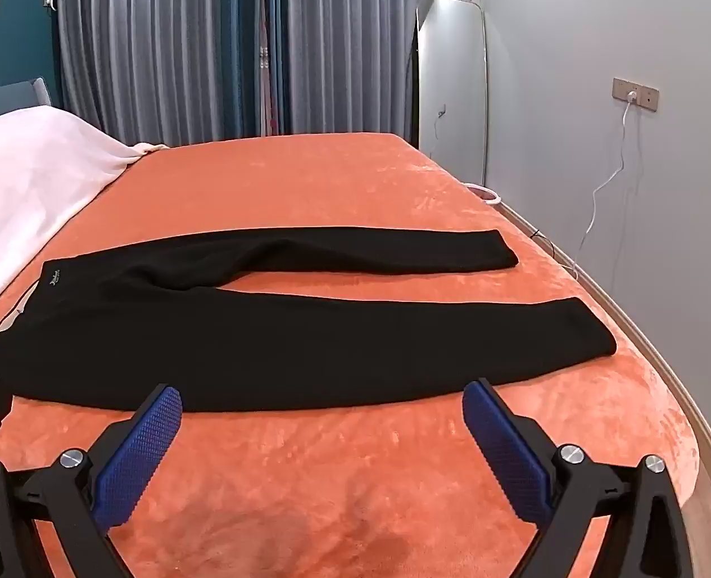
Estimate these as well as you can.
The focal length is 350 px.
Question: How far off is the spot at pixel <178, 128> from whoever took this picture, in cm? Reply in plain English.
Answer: The spot at pixel <178, 128> appears at a camera distance of 185.3 centimeters.

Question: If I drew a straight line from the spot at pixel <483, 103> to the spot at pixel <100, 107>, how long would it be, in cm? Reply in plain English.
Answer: distance from the spot at pixel <483, 103> to the spot at pixel <100, 107> is roughly 266.9 centimeters

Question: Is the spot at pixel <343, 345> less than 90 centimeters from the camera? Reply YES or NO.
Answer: YES.

